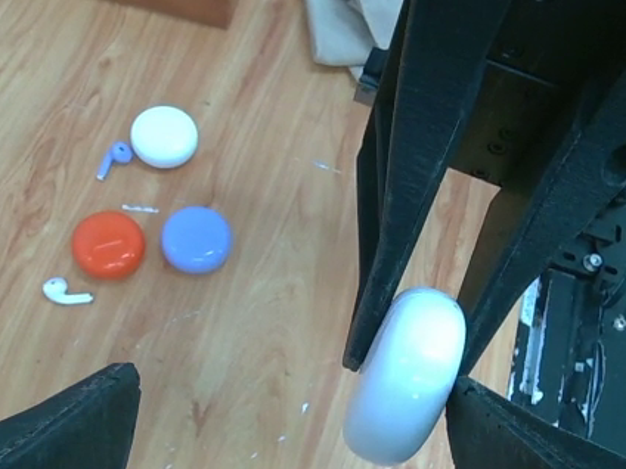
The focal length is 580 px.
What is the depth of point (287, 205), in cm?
44.1
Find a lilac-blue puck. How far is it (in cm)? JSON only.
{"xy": [197, 233], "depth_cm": 40.3}
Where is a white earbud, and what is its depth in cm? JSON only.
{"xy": [55, 288], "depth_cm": 38.8}
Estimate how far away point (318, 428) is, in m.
0.388
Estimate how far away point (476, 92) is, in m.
0.129
